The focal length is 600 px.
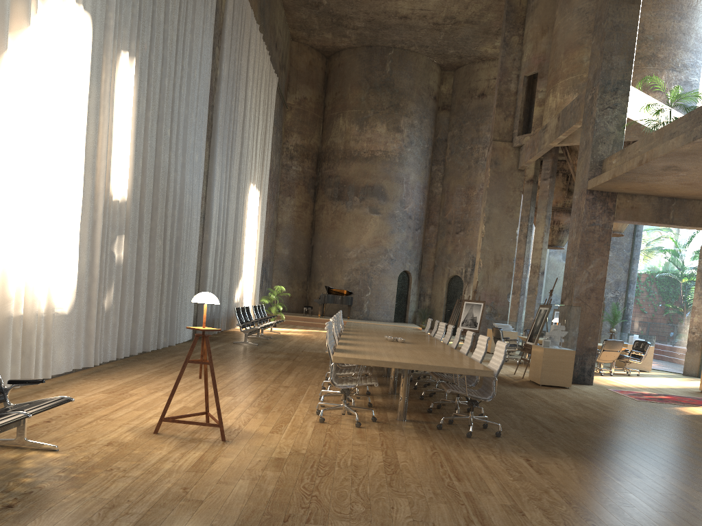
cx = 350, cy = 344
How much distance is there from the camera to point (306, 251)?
2670 cm

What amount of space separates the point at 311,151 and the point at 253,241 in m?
8.62

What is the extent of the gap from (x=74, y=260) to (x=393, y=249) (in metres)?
19.0

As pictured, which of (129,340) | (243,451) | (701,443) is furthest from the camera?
(129,340)

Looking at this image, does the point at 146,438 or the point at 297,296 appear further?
the point at 297,296

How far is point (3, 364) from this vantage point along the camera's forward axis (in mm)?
6073

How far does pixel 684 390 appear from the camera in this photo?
42.0 ft

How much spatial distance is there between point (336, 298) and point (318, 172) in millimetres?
6514

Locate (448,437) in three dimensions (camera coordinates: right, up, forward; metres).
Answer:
(1.02, -0.97, 6.26)

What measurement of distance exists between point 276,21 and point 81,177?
644 inches

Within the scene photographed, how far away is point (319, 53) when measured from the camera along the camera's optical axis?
2581cm

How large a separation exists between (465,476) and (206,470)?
2051mm

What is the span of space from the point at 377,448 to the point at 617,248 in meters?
15.5

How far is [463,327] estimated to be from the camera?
17456mm

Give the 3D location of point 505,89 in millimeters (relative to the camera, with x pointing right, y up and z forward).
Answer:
(4753, 7848, 18524)

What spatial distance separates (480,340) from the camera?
7.64 m

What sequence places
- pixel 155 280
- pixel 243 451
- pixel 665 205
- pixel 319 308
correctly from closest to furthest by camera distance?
pixel 243 451 → pixel 155 280 → pixel 665 205 → pixel 319 308

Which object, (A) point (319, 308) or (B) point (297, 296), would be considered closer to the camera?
(A) point (319, 308)

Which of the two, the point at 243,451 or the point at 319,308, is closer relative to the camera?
the point at 243,451

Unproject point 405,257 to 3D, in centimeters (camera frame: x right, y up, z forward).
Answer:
(234, 375, 2588)

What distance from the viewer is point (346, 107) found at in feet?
82.8

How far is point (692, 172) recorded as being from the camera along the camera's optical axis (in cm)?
974

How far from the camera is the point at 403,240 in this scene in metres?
25.7
